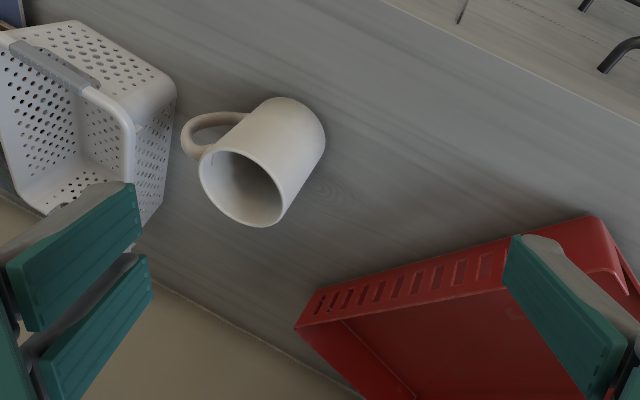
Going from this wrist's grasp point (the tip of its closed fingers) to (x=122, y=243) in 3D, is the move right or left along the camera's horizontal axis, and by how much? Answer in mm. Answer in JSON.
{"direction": "left", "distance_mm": 60}

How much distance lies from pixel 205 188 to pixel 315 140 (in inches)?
4.06

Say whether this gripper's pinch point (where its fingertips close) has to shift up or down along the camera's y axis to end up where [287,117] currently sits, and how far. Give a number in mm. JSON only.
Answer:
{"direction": "up", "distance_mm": 86}

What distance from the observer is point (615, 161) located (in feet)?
0.937

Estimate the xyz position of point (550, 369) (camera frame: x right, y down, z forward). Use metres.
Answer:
(0.263, 0.194, 0.449)

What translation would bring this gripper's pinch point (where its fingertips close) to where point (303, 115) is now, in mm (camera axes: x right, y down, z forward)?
(-16, -91, 211)

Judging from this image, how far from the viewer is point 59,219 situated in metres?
0.097

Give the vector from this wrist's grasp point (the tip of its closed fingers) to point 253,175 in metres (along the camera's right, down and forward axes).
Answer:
(-0.065, -0.040, 0.244)

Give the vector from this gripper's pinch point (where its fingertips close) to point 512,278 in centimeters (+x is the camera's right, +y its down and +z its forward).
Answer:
(6.0, 0.8, -0.6)

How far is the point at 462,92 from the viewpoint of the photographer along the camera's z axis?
0.972ft

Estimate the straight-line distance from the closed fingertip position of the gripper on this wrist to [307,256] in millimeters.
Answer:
368

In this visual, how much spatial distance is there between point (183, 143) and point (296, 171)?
3.84 inches

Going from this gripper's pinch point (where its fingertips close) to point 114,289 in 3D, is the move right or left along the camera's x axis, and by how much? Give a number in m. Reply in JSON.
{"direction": "left", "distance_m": 0.062}

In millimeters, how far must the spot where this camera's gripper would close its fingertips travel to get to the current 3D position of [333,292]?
373

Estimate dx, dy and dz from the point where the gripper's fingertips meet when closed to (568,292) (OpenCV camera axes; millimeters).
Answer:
(61, 6, -33)

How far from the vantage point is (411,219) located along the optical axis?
39.3 centimetres

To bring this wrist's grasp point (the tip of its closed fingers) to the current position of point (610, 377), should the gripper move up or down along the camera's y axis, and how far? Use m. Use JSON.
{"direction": "down", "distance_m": 0.023}

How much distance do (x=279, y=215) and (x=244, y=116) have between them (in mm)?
109

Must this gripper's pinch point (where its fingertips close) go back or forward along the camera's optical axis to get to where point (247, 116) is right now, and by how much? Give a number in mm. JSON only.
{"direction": "forward", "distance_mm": 207}

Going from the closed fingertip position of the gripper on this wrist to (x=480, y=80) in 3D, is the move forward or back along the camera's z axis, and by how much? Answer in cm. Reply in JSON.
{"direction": "forward", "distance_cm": 15.4}
